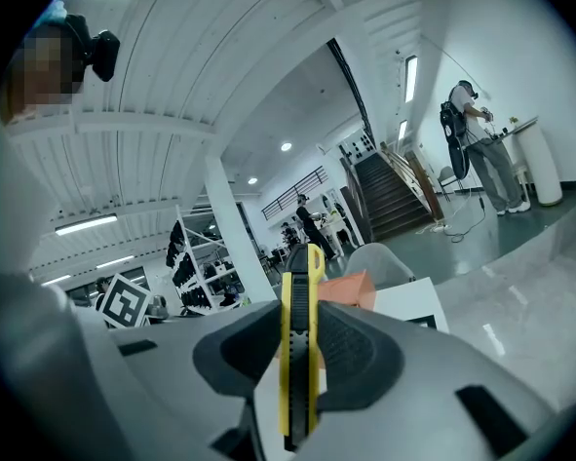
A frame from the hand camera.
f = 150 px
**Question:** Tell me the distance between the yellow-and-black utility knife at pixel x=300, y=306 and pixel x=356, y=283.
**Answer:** about 1.0ft

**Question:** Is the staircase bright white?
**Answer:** No, its steps are dark.

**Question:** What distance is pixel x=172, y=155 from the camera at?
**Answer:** about 6.1ft

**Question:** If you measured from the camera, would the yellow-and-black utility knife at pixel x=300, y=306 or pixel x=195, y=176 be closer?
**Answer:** the yellow-and-black utility knife at pixel x=300, y=306

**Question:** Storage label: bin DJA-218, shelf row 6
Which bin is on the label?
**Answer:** The label gives bin DJA-218.

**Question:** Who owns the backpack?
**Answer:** Can't tell from the photo.

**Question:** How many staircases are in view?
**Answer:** There is one staircase in view.

